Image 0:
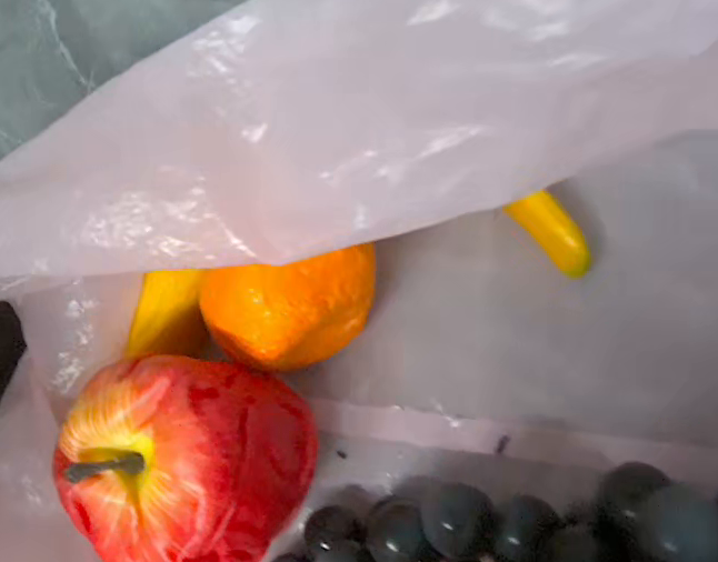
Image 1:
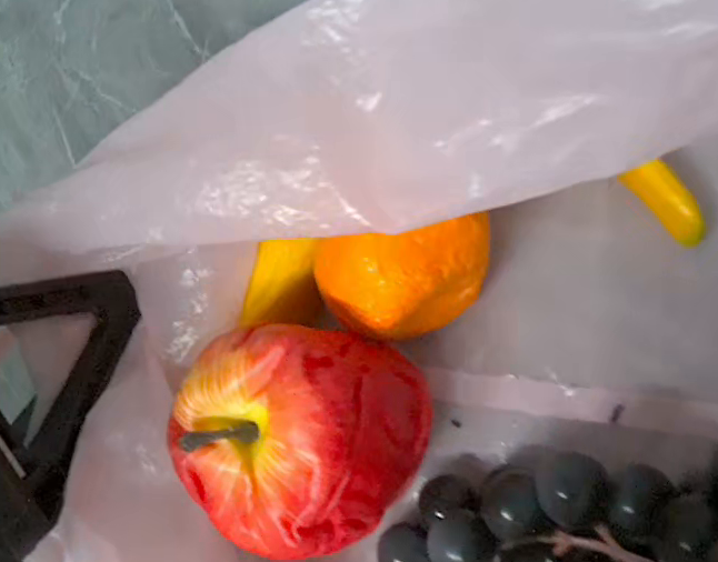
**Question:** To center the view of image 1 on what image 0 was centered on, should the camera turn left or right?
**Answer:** right

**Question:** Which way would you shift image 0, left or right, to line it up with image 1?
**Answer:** right

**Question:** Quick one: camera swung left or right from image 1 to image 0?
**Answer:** right

